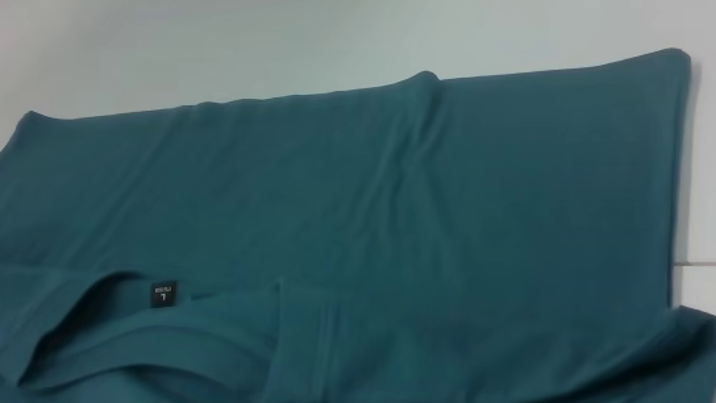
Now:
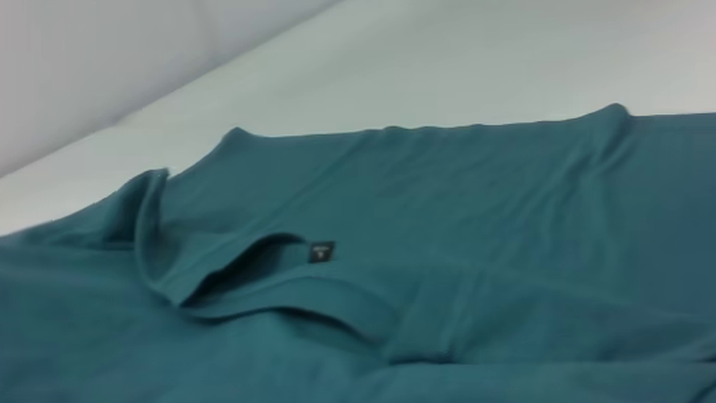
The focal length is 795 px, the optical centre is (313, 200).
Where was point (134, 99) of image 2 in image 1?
out of view
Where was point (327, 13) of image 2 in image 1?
out of view
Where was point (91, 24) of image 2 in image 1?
out of view
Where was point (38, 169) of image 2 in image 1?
out of view
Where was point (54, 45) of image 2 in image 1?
out of view
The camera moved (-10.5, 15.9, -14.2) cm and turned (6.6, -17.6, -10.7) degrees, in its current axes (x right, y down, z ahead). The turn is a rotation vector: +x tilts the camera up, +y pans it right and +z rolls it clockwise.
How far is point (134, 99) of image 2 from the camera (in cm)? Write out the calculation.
In image 1: out of view, so can't triangulate
Estimated depth: about 108.0 cm
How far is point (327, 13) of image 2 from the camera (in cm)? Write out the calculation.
In image 1: out of view, so can't triangulate
Estimated depth: about 128.3 cm
